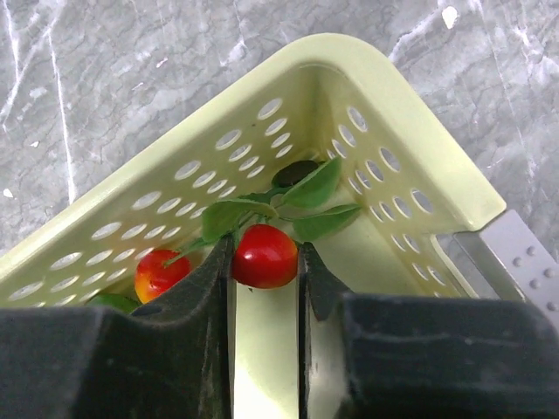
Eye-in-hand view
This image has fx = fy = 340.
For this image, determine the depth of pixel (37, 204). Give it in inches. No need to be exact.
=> 7 in
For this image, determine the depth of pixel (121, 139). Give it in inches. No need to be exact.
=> 7 in
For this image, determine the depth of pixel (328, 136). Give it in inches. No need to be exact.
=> 5 in
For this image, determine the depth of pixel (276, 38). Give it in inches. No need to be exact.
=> 7 in
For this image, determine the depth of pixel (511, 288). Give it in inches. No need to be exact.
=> 3 in
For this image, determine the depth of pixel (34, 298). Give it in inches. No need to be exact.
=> 4 in
